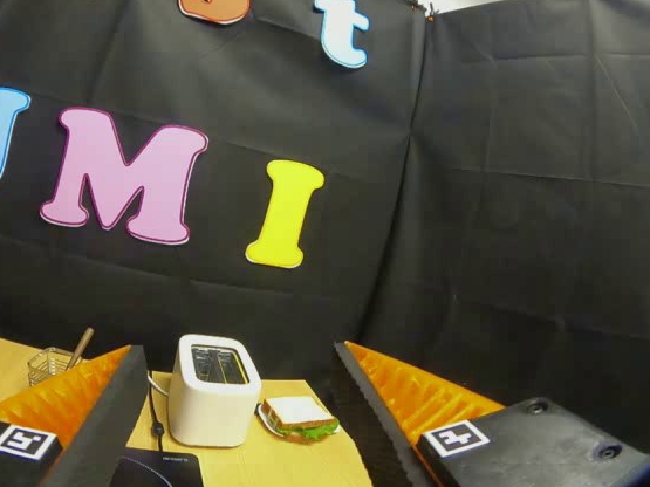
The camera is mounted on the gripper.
I'm wondering how far the sandwich at (299, 417) is from the spot at (243, 111). Round it. Reply in plain English.
=> Around 85 cm.
Depth to the sandwich at (299, 417), please. Round it. Reply in plain English.
=> I'd say 63 cm.
Depth-wise, which is further back, the spot at (391, 67) or the spot at (41, 307)? Reply in plain English.
=> That's the spot at (391, 67).
The spot at (369, 56) further away than the spot at (243, 111)?
=> Yes
